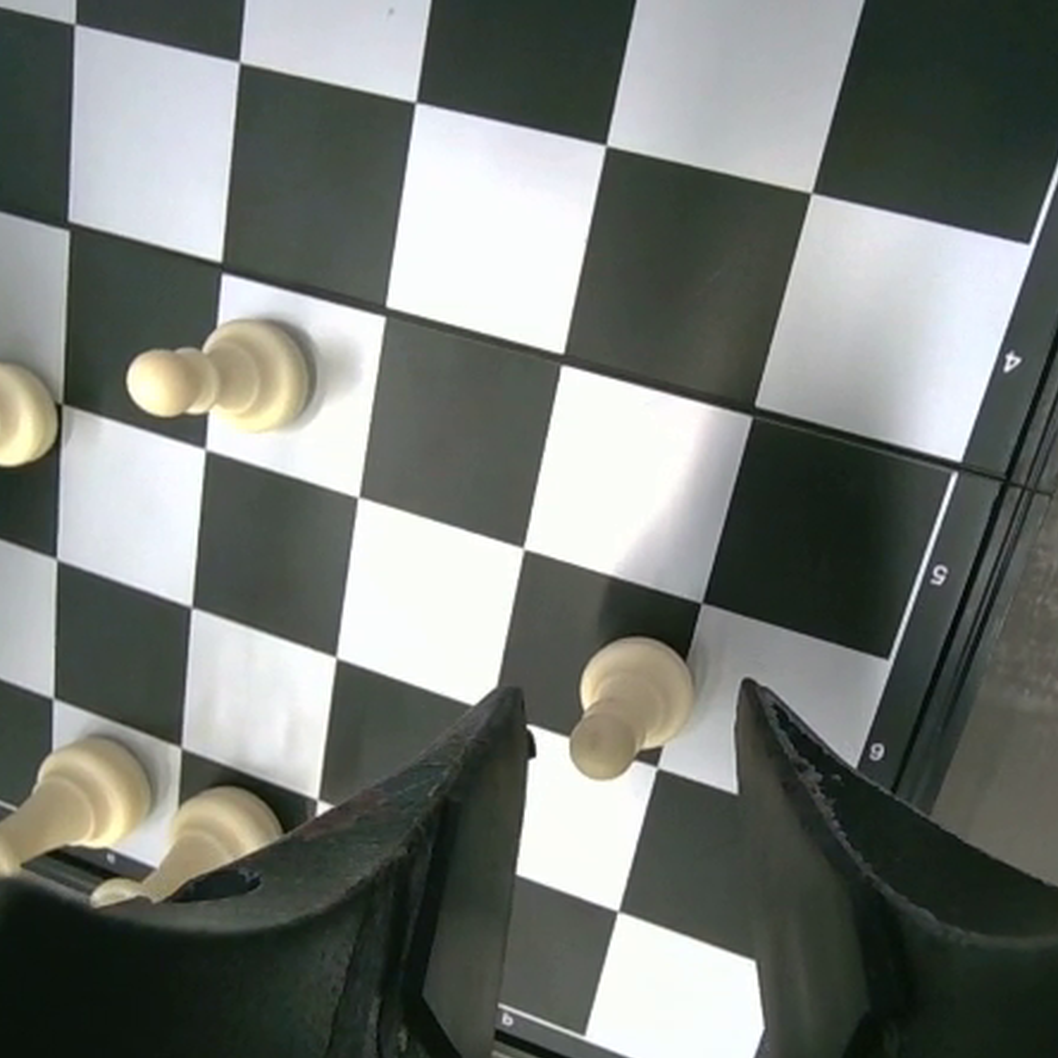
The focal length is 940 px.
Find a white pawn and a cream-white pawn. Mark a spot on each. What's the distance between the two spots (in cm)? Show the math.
White pawn: at (251, 380), depth: about 16.9 cm
Cream-white pawn: at (637, 680), depth: about 16.6 cm
Difference across the image: about 8.9 cm
Depth difference = 16.9 - 16.6 = 0.3 cm
Total distance = sqrt(difference across the image^2 + depth difference^2) = sqrt(8.9^2 + 0.3^2) = 8.9 cm
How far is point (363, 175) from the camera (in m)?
0.167
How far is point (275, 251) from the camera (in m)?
0.174
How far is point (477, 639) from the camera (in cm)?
18.5
